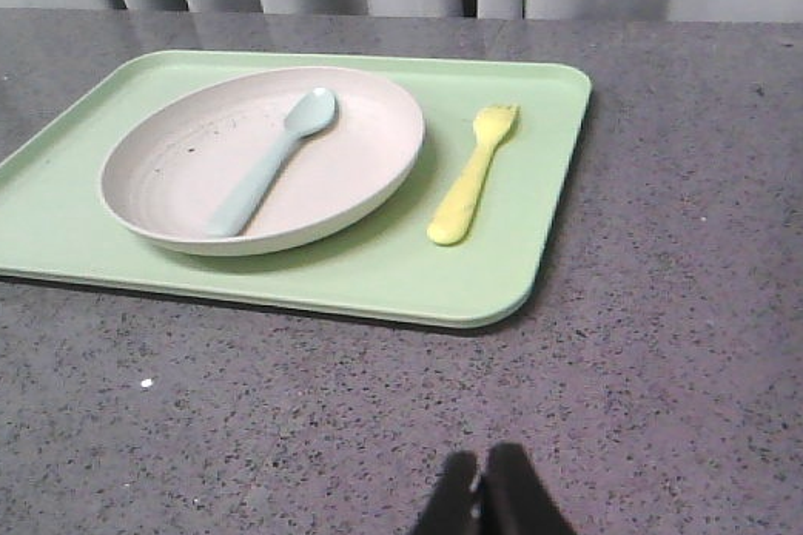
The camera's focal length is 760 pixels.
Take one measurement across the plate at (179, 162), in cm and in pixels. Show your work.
True size: about 19.4 cm
Edges: (102, 203), (422, 123)
Size in pixels = sqrt((422 - 102)^2 + (203 - 123)^2) = 330 px
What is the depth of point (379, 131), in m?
0.512
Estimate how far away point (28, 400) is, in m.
0.369
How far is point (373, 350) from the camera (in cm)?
37.3
